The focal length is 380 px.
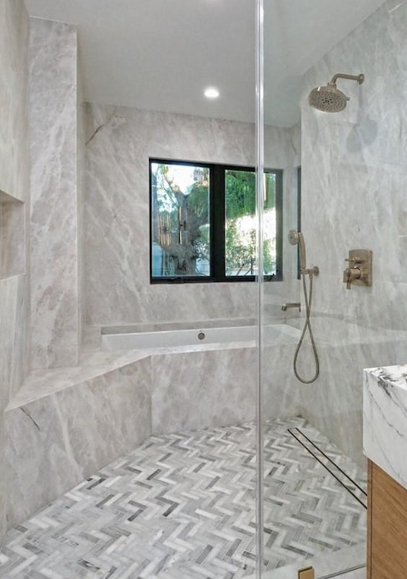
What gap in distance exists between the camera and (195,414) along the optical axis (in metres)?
2.67

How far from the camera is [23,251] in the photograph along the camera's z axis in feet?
7.11

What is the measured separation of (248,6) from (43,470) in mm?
2684

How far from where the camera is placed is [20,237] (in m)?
2.15

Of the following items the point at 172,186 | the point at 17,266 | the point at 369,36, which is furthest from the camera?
the point at 172,186

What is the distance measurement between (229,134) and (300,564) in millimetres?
3624

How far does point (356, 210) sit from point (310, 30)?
754mm

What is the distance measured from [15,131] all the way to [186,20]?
119cm

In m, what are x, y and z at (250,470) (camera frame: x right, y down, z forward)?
(0.27, 1.03, 2.17)

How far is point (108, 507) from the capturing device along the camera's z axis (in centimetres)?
190

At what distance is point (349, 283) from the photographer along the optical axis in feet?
5.22

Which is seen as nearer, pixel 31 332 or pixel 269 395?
pixel 269 395

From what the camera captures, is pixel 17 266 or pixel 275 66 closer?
pixel 275 66

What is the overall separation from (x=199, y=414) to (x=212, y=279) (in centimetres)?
164

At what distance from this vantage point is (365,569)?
1.37 meters

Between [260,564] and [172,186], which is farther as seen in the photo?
[172,186]

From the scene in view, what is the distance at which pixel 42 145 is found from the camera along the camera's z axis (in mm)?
2300

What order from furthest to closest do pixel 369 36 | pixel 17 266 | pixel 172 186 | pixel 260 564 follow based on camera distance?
pixel 172 186 > pixel 17 266 > pixel 369 36 > pixel 260 564

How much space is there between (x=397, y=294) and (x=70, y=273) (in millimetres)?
1844

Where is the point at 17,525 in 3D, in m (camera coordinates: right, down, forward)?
(-0.84, 1.07, 1.80)

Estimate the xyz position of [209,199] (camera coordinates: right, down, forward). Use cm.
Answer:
(7, -96, 400)

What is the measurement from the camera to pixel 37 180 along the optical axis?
231cm

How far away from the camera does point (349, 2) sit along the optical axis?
157cm
